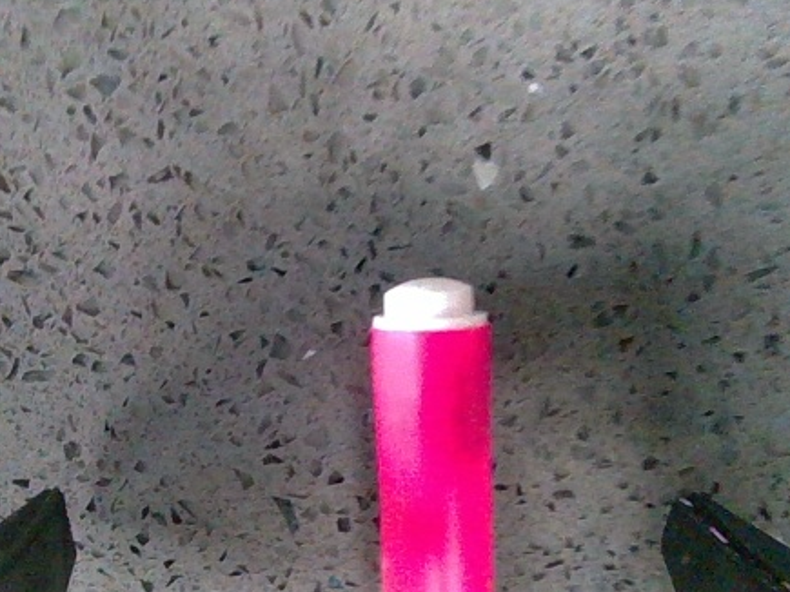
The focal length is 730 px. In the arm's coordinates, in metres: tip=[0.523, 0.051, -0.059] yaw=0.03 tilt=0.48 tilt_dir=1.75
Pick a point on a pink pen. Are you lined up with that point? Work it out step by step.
Pink pen: pixel (434, 523)
Spot straight below the gripper: (351, 506)
Gap right in the picture ≈ 0.010 m
Gap up in the picture ≈ 0.001 m
Picture right, in the arm's axes = (cos(yaw), sin(yaw)) = (cos(0.03), sin(0.03)) = (1.000, 0.030)
Picture up, in the arm's axes = (-sin(yaw), cos(yaw)) = (-0.030, 1.000)
Move = gap right × picture right + gap up × picture up = 0.010 × (1.000, 0.030) + 0.001 × (-0.030, 1.000) = (0.010, 0.001) m
Goal = tip + move = (0.523, 0.051) + (0.010, 0.001) = (0.533, 0.052) m
Length of the move = √(0.010² + 0.001²) = 0.010 m
Lined up (within 0.02 m)? 0.010 < 0.02, so yes
